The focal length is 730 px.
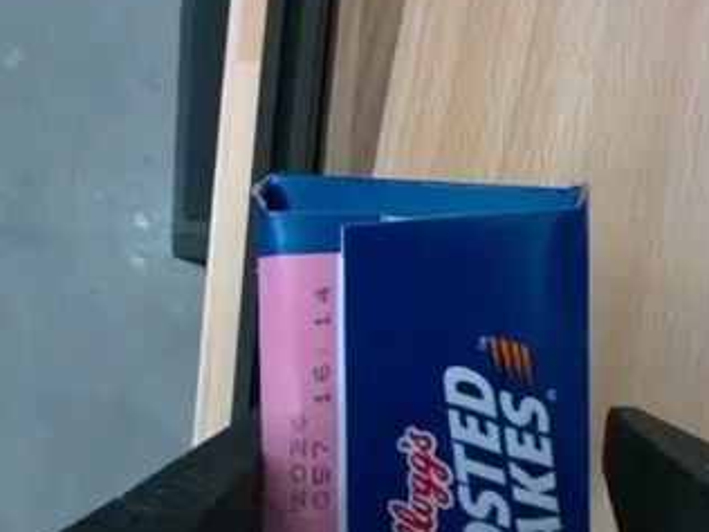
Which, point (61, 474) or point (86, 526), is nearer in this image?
point (86, 526)

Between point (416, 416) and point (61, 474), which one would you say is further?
point (61, 474)

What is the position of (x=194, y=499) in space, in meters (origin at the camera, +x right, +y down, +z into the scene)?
(-0.016, 0.024, 0.073)

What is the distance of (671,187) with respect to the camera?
193 millimetres

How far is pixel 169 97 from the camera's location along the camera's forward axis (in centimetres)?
120.2

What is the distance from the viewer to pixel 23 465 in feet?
4.05

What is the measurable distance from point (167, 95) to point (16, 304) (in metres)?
0.44

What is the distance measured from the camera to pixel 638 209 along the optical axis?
195mm

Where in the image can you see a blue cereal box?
(456, 463)

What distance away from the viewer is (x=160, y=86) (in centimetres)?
120.8

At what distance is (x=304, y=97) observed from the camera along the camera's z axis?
0.25 metres

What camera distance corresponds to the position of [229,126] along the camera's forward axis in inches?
10.49

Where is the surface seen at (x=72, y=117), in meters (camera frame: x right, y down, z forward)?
(-0.471, -0.246, 1.251)

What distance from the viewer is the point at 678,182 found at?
0.19 metres

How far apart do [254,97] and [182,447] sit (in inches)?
39.01

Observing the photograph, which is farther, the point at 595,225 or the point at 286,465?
the point at 595,225

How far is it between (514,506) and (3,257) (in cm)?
134.4

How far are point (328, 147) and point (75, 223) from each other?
1083 millimetres
